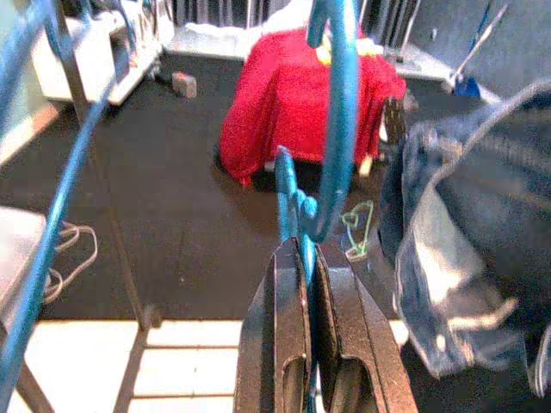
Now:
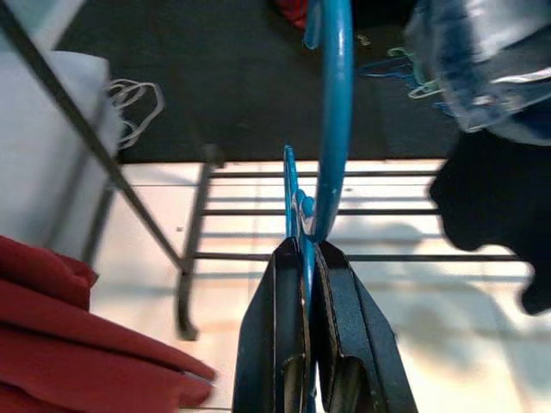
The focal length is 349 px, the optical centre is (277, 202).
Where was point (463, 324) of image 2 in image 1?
out of view
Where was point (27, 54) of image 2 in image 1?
out of view
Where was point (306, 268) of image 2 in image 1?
on the gripper
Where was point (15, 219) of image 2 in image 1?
out of view
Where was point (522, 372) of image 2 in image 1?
out of view
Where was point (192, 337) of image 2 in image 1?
out of view
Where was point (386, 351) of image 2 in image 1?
on the gripper
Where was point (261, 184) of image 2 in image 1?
[201, 350]
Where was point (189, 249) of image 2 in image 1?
out of view
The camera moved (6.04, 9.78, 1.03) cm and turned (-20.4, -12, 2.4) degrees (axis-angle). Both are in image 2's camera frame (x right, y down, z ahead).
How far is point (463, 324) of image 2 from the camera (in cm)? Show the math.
Match in image 1: out of view, so can't triangulate
Estimated depth ≈ 78.5 cm
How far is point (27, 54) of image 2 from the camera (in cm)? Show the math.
Match in image 1: out of view, so can't triangulate
Estimated depth ≈ 31.9 cm
